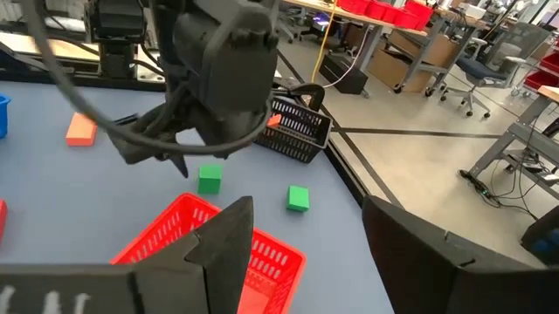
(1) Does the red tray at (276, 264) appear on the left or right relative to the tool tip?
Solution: From what I can see, left.
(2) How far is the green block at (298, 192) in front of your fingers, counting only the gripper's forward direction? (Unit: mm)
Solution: Around 270 mm forward.
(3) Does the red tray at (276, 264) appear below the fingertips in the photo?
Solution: Yes.
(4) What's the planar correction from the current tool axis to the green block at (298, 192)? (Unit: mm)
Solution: The gripper should go 15 mm right and 134 mm down.
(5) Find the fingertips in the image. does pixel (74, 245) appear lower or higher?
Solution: Pixel (74, 245) is lower in the image.
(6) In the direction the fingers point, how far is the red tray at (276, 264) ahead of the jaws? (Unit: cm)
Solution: Around 15.0 cm to go.
